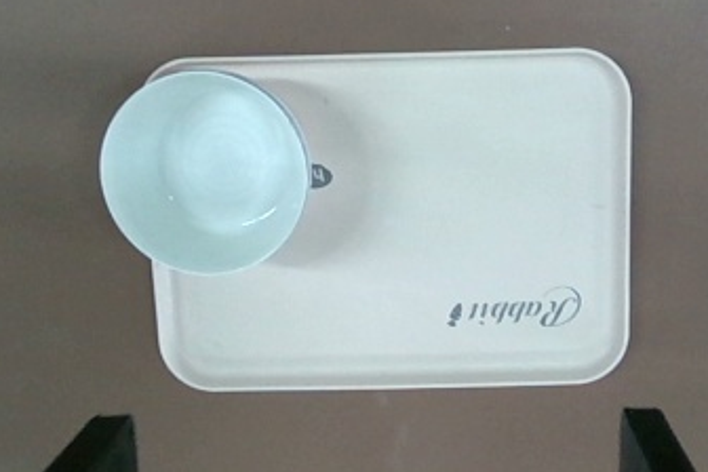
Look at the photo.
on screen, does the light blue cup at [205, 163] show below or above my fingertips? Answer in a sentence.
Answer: The light blue cup at [205, 163] appears above the fingertips in the image.
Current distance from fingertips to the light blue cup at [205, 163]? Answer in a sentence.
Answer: Measured from the fingertips, the light blue cup at [205, 163] is 368 millimeters away.
